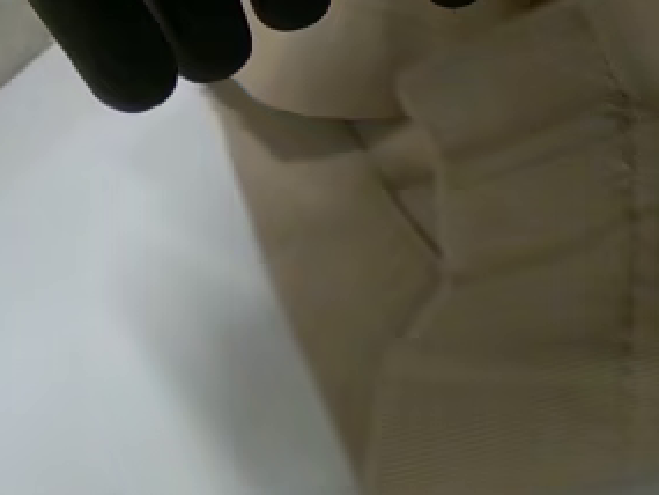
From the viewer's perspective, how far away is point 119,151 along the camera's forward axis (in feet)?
1.269

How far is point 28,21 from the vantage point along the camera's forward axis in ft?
1.716

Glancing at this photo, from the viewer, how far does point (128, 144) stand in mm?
385

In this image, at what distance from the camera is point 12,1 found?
0.516 meters

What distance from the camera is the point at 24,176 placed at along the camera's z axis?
0.421 meters
